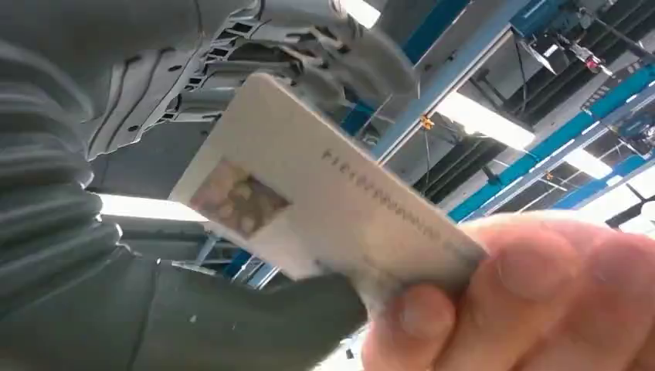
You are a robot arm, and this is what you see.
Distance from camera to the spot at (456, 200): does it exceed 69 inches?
Yes

